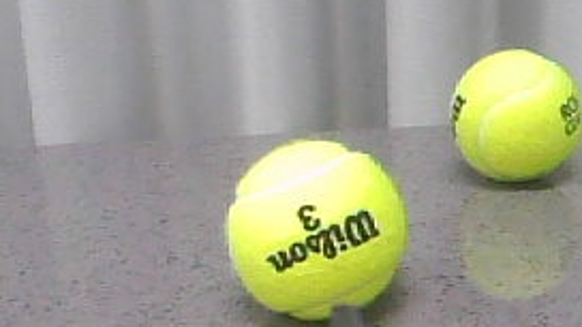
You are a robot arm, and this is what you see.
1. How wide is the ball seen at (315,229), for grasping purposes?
roughly 2.6 inches
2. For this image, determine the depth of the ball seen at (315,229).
roughly 14.5 inches
